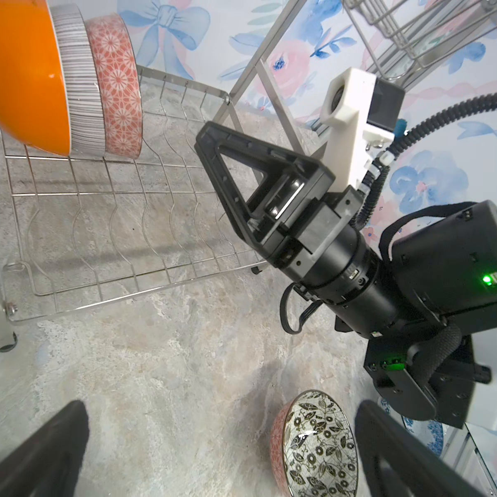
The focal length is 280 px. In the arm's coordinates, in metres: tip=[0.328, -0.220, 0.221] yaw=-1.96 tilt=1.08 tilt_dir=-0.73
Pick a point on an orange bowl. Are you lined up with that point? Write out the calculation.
Orange bowl: pixel (8, 52)
Going straight down, the gripper lands at: (97, 423)
Gap right in the picture ≈ -0.125 m
Gap up in the picture ≈ 0.202 m
Picture right, in the arm's axes = (cos(yaw), sin(yaw)) = (cos(-1.96), sin(-1.96)) = (-0.379, -0.925)
Picture up, in the arm's axes = (-sin(yaw), cos(yaw)) = (0.925, -0.379)
Move = gap right * picture right + gap up * picture up = -0.125 * (-0.379, -0.925) + 0.202 * (0.925, -0.379) = (0.234, 0.039) m
Target = tip + move = (0.328, -0.220) + (0.234, 0.039) = (0.562, -0.181) m
Distance to move = sqrt(0.234^2 + 0.039^2) = 0.237 m
Lined up (within 0.02 m)? 0.237 >= 0.02, so no
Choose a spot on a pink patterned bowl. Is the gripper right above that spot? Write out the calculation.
Pink patterned bowl: pixel (111, 44)
Going straight down, the gripper lands at: (97, 423)
Gap right in the picture ≈ -0.070 m, ignoring height (the point only appears right of the landing spot because of the viewpoint)
Gap up in the picture ≈ 0.247 m
Picture right, in the arm's axes = (cos(yaw), sin(yaw)) = (cos(-1.96), sin(-1.96)) = (-0.379, -0.925)
Picture up, in the arm's axes = (-sin(yaw), cos(yaw)) = (0.925, -0.379)
Move = gap right * picture right + gap up * picture up = -0.070 * (-0.379, -0.925) + 0.247 * (0.925, -0.379) = (0.255, -0.029) m
Target = tip + move = (0.328, -0.220) + (0.255, -0.029) = (0.583, -0.249) m
Distance to move = sqrt(0.255^2 + (-0.029)^2) = 0.257 m
Lined up (within 0.02 m)? 0.257 >= 0.02, so no
